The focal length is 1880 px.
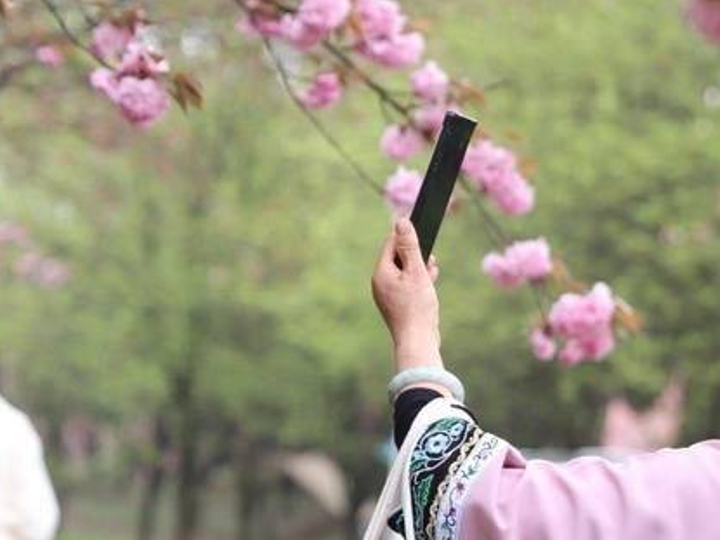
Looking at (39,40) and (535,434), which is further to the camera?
(535,434)

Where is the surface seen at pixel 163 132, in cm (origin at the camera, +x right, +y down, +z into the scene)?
(-179, -125, 1718)

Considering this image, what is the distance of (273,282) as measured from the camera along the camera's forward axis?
950 inches

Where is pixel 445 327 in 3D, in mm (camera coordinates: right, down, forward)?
(852, 574, 18845)

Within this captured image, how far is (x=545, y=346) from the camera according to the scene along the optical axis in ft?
14.0

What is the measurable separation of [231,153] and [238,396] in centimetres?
333

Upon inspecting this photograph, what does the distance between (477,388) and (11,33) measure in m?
13.4

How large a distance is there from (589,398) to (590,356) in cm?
1748

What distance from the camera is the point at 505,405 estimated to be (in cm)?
2175

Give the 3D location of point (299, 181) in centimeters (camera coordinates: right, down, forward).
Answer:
(-78, -113, 2407)

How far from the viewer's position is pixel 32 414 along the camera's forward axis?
37572mm

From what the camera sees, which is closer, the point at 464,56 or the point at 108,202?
the point at 464,56

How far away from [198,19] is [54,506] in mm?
3174

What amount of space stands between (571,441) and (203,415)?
7023 millimetres

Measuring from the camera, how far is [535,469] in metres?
2.30

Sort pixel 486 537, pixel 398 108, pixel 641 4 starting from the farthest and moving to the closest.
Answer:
pixel 641 4
pixel 398 108
pixel 486 537

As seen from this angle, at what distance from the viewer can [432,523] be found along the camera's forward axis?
2.36 meters

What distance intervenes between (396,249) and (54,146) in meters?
14.9

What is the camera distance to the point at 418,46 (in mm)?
4411

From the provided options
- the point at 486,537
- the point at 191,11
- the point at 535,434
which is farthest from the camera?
the point at 535,434

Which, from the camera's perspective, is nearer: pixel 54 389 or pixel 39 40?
pixel 39 40

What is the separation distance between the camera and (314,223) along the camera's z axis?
2283cm

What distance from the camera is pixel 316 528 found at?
36214mm
